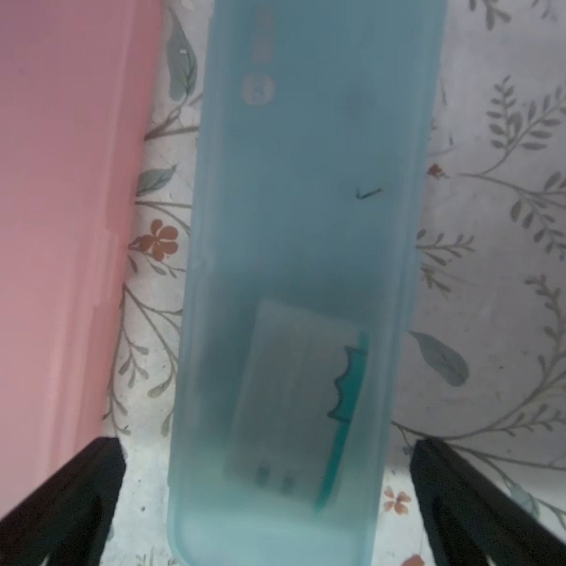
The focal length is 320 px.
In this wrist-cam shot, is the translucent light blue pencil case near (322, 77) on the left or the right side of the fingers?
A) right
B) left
A) right
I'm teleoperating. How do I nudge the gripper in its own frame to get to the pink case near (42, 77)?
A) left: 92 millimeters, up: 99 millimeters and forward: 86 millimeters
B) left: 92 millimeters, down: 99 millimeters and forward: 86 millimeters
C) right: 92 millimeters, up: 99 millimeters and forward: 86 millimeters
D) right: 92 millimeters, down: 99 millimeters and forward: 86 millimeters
A) left: 92 millimeters, up: 99 millimeters and forward: 86 millimeters
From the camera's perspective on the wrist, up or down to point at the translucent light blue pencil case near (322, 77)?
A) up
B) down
A) up
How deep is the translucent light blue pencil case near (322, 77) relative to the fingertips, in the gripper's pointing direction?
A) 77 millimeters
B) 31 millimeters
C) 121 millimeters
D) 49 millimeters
A) 77 millimeters
